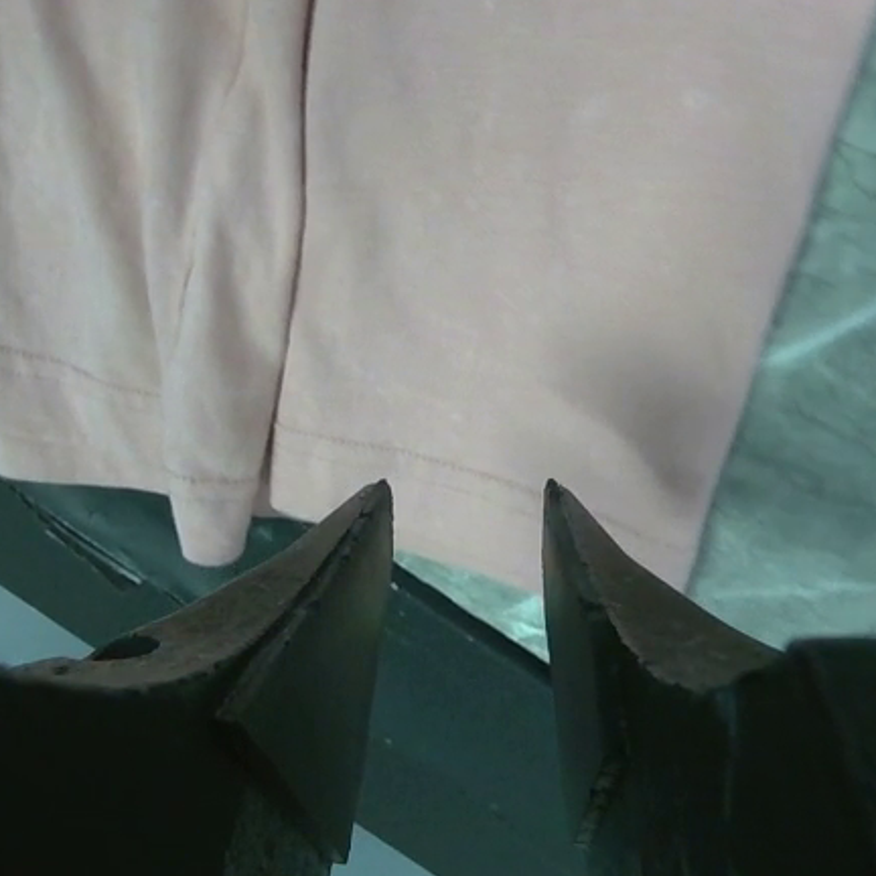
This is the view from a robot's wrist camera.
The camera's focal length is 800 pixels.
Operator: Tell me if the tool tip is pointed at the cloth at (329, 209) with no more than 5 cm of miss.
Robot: yes
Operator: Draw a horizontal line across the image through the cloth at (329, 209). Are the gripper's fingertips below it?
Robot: yes
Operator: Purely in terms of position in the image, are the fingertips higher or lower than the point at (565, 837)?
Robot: higher
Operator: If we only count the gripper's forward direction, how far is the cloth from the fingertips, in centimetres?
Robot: about 8.5 cm
